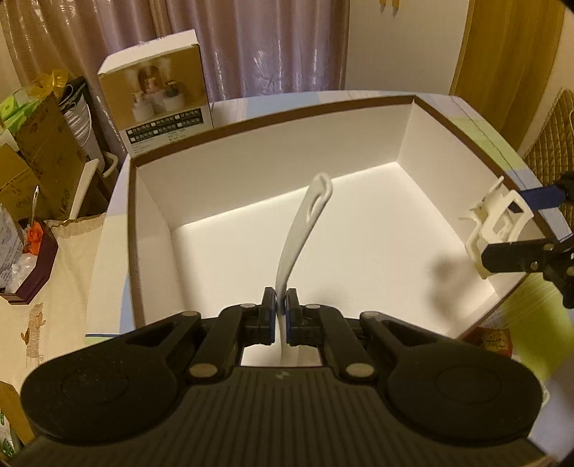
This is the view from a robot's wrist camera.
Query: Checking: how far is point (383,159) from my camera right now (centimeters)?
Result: 35.7 centimeters.
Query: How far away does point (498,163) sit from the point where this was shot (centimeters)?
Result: 38.1 centimeters.
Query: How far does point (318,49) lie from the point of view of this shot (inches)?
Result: 45.5 inches.
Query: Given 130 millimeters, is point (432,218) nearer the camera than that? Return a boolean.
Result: False
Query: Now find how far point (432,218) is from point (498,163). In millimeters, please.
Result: 261 millimeters.
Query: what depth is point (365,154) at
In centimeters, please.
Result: 33.7 centimeters.
